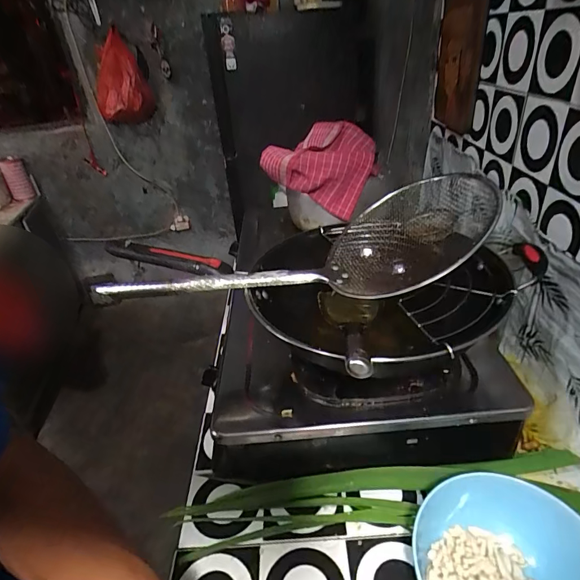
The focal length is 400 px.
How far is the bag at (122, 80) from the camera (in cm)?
146.6
